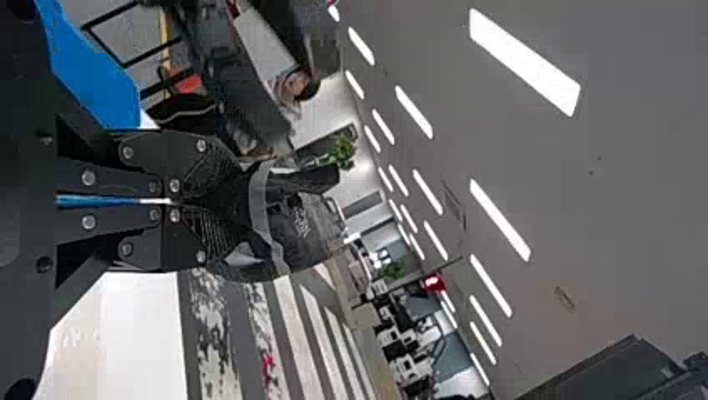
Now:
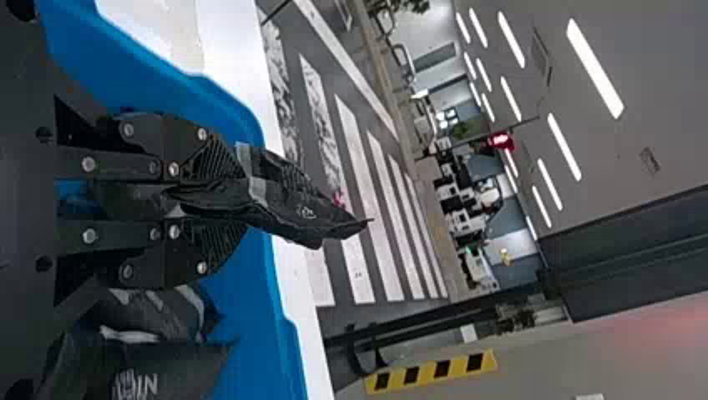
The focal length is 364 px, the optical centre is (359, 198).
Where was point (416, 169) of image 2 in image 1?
[354, 316]
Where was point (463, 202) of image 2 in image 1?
[405, 346]
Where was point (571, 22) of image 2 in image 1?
[472, 181]
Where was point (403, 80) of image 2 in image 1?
[335, 226]
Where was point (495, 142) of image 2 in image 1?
[427, 284]
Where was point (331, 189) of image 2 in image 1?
[261, 362]
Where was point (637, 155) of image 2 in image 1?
[552, 293]
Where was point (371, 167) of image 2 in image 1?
[306, 324]
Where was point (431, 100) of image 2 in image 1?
[364, 243]
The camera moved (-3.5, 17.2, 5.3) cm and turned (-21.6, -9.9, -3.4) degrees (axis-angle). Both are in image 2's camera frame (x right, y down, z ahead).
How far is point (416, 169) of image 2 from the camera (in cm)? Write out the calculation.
Same point in image 1: (354, 316)
Lens distortion: small
Without the rotation = (354, 316) rotated by (21.6, 9.9, 3.4) degrees = (414, 176)
Disparity in y = 176 - 169 = 7 px, too small to triangulate
Depth ≈ 716.2 cm
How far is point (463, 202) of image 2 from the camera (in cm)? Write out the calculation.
Same point in image 1: (405, 346)
Lens distortion: small
Without the rotation = (405, 346) rotated by (21.6, 9.9, 3.4) degrees = (461, 208)
Disparity in y = 208 - 202 = 6 px, too small to triangulate
Depth ≈ 951.2 cm
